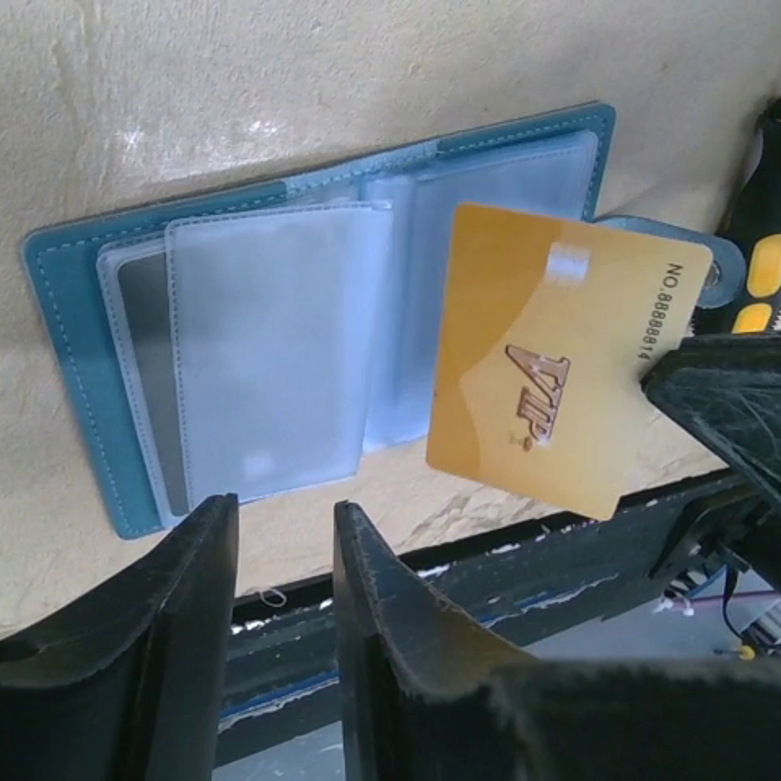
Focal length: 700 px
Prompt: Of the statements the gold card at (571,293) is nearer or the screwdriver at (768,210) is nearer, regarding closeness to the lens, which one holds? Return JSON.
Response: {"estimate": "the gold card is nearer"}

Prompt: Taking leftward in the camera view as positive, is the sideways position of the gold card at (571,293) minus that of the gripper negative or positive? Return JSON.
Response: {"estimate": "negative"}

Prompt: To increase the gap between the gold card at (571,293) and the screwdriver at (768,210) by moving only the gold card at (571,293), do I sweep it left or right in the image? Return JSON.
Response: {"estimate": "left"}

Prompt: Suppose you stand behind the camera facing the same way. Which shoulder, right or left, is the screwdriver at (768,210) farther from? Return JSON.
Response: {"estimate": "left"}

